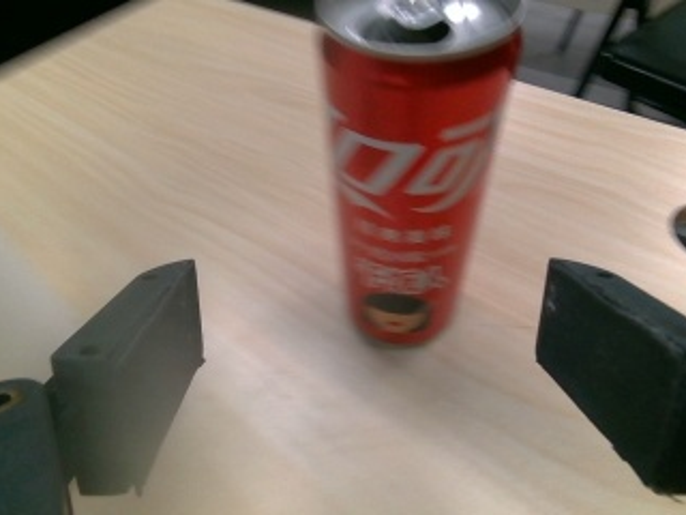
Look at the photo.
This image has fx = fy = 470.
### Need depth of point (61, 207) from the camera.
I'd say 11.3 inches.

### Do you think point (324, 277) or point (446, 374) is closer to the camera?
Point (446, 374) is nearer the lens.

### Estimate depth: point (269, 352).
Depth: 8.7 inches.

### Camera-to-point (528, 447) range?
Point (528, 447) sits about 7.6 inches away.

### i need the depth for point (281, 475)
Its depth is about 7.3 inches.

### What's the depth of point (494, 494) in this frame?
Somewhere near 7.2 inches.

### Tell me the distance between point (281, 475) and point (528, 447).
Close to 4.0 inches.

